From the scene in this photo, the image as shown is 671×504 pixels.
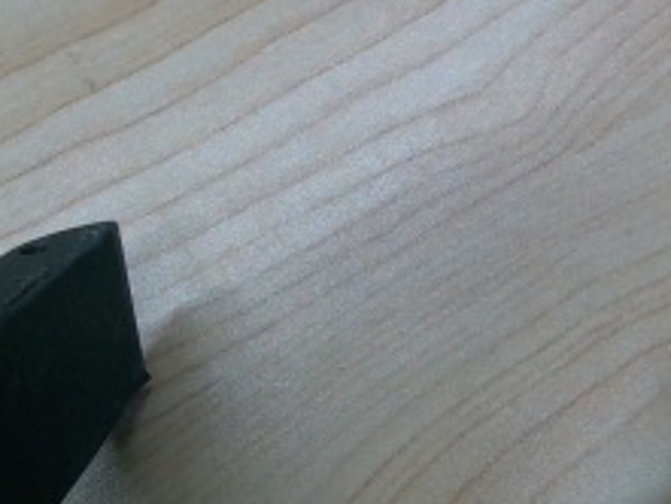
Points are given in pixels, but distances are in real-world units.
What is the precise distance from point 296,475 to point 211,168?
5.0 cm

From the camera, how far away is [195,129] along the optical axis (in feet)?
0.37

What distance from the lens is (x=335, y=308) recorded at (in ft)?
0.33

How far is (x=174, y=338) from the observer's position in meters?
0.10

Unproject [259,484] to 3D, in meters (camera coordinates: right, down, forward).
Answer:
(-0.010, 0.032, 0.090)

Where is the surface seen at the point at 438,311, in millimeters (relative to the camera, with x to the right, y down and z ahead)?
(16, 9, 97)

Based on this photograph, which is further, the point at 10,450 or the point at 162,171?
the point at 162,171

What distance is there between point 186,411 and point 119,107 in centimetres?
5.3

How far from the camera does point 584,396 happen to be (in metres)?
0.09

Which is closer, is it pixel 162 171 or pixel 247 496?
pixel 247 496

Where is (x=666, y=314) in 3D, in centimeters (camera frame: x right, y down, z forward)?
(5.0, 0.9, 9.3)

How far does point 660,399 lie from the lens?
89 millimetres

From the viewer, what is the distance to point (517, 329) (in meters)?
0.10

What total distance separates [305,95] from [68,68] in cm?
4.1

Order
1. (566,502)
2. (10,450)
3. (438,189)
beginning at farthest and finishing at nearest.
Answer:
(438,189) > (566,502) > (10,450)

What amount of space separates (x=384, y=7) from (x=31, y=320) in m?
0.08

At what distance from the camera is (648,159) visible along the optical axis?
0.10 meters

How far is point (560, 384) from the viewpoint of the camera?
0.299 ft

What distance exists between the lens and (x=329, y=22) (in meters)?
0.12

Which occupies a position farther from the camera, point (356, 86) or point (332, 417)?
point (356, 86)

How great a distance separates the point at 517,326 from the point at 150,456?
0.180 ft

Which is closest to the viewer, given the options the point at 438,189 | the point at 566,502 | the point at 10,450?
the point at 10,450

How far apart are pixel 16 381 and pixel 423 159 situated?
0.07m
